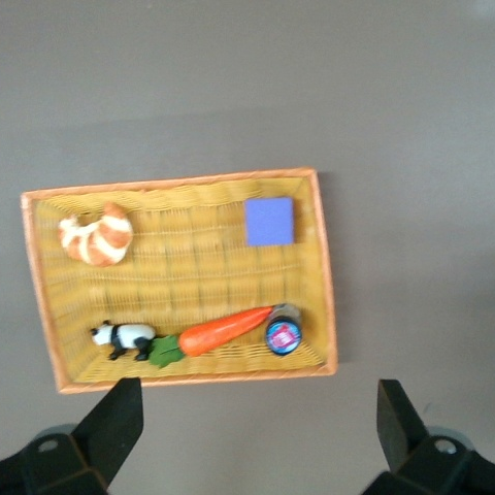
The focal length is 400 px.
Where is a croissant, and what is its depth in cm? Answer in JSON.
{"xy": [99, 242], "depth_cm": 54.4}
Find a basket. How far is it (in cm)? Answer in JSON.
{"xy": [189, 272], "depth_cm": 59.5}
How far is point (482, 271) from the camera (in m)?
0.599
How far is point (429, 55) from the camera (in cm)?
56.3
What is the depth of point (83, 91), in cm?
57.1
